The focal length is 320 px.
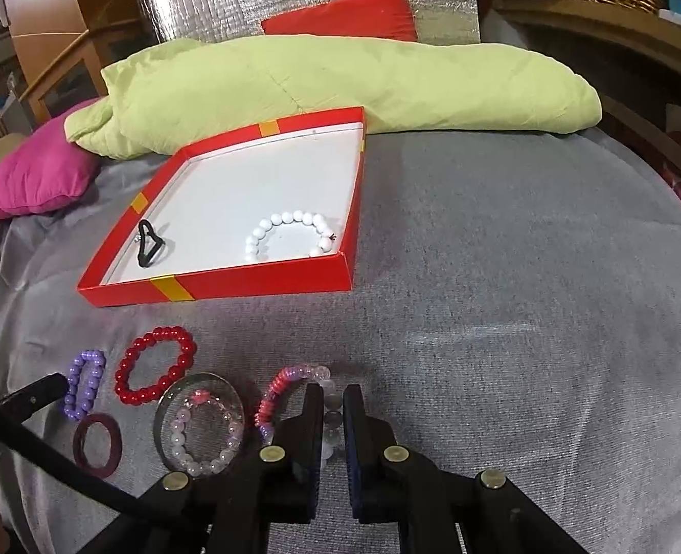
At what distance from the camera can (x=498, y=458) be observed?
0.363 feet

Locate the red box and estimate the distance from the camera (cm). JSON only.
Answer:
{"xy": [221, 285], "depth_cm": 19.7}

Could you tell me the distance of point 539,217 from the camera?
0.22 meters

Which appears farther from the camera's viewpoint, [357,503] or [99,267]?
[99,267]

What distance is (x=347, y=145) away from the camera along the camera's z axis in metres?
0.33

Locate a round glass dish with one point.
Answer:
(199, 419)

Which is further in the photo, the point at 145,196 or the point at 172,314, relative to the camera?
the point at 145,196

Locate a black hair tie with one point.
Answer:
(150, 247)

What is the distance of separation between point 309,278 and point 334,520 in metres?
0.13

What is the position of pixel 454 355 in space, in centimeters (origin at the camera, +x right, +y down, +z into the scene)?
(5.9, 3.9, 15.1)

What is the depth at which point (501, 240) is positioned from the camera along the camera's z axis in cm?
20.4

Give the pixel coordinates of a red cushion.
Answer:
[344,14]

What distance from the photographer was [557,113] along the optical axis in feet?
0.95

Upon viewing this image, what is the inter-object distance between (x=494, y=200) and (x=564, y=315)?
4.71 inches

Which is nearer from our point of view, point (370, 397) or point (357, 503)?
point (357, 503)

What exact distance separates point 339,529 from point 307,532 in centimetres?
1.5

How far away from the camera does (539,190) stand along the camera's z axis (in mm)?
243

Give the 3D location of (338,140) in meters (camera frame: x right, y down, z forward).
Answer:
(-0.001, -0.159, 0.342)

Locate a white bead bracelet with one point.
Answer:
(287, 234)

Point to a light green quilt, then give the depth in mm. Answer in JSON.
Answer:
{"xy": [323, 83], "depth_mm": 333}

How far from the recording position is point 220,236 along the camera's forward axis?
0.836 ft

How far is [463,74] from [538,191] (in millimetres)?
175

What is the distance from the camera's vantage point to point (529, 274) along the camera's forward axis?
0.590ft
